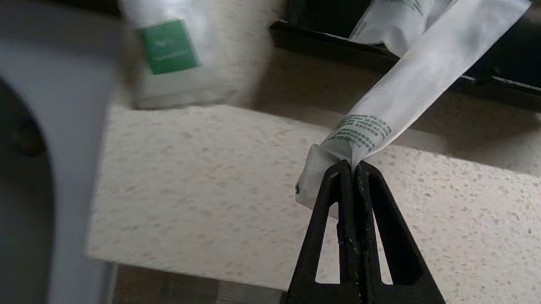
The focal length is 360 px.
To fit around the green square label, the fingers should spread 1.0 inches.
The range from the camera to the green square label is 8.2 inches.
